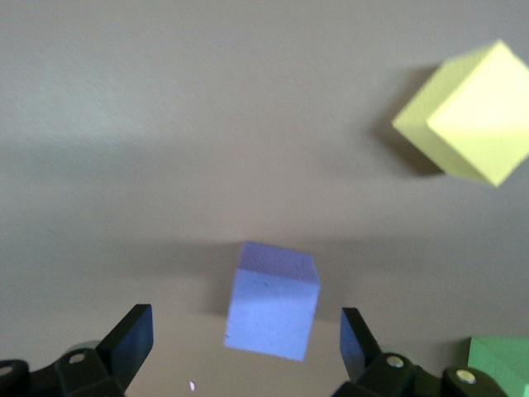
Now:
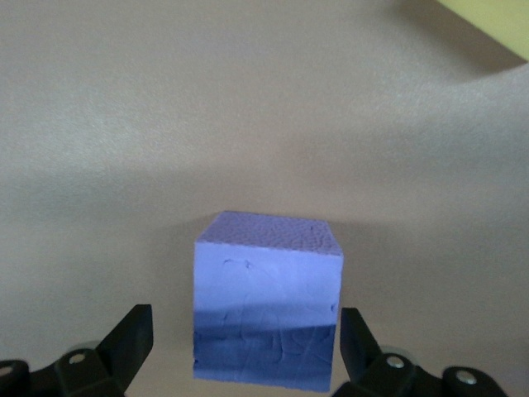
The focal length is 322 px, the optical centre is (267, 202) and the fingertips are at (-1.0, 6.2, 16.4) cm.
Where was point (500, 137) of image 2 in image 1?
[421, 215]
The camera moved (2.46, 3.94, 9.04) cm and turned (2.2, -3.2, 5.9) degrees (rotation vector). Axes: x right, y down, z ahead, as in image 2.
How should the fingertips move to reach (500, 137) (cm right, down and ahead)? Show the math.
Match in image 1: (421, 215)
Lens distortion: small
Without the rotation = (421, 215) rotated by (-2.2, 3.2, -5.9) degrees = (445, 211)
Shift in y = 211 − 137 = 74 px
Pixels from centre = 211 − 202 = 9 px
Depth = (focal length × move down − pixels from centre × move ahead) / shift = (322 × 3.94 − 9 × 9.04) / 74 = (1268.68 − 81.36) / 74 = 1187.32 / 74 = 16.0 cm
Right of the camera ≈ 11.7 cm
Down from the camera ≈ -3.3 cm
From the fingertips = (right, down, depth) − fingertips = (11.7, -3.3, 16.0) − (-1.0, 6.2, 16.4) = (12.7, -9.5, -0.4) cm
If I closed now, would that point be between the fingertips? no
